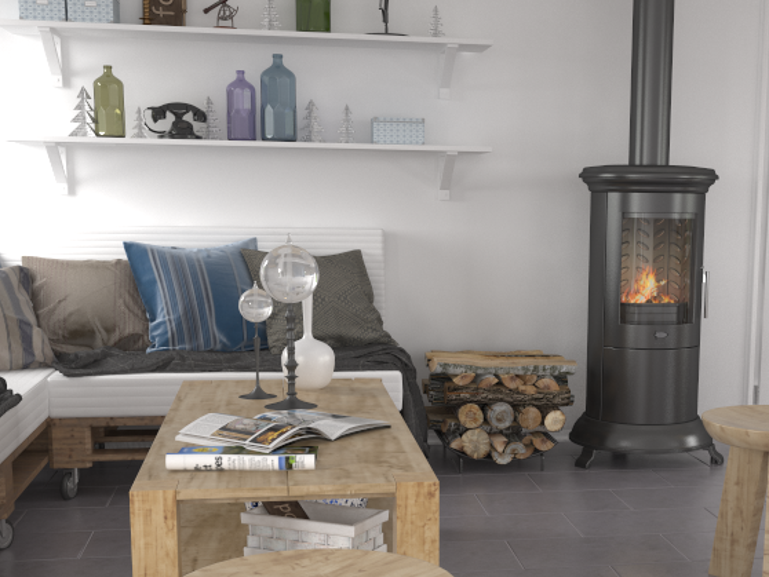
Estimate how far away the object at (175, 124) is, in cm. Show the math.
Edge pixels: (145, 118), (206, 121)
True size ≈ 23.8 cm
Size in the image = √((206 − 145)² + (121 − 118)²) = 61 px
Focal length ≈ 1220 px
Depth = focal length × true size / size in the image = 1220 × 23.8 / 61 = 476.0 cm
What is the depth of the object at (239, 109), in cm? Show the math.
Edge pixels: (241, 70), (241, 140)
True size ≈ 27.2 cm
Size in the image = 140 − 70 = 70 px
Depth = focal length × true size / size in the image = 1220 × 27.2 / 70 = 474.1 cm
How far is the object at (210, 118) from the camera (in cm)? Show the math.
Edge pixels: (211, 98), (210, 140)
True size ≈ 16.6 cm
Size in the image = √((211 − 210)² + (140 − 98)²) = 42 px
Depth = focal length × true size / size in the image = 1220 × 16.6 / 42 = 482.2 cm
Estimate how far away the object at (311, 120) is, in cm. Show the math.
Edge pixels: (311, 99), (310, 142)
True size ≈ 17.0 cm
Size in the image = √((311 − 310)² + (142 − 99)²) = 43 px
Depth = focal length × true size / size in the image = 1220 × 17.0 / 43 = 482.3 cm
